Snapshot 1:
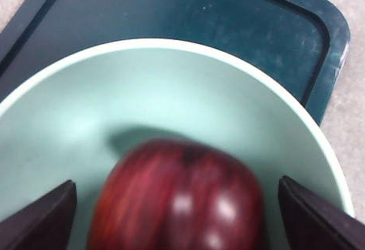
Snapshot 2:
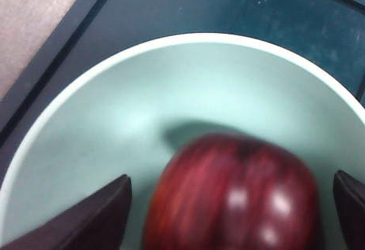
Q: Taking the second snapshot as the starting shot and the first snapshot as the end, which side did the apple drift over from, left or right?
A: right
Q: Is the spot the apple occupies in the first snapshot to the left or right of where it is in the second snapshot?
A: left
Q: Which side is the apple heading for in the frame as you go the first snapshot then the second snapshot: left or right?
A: right
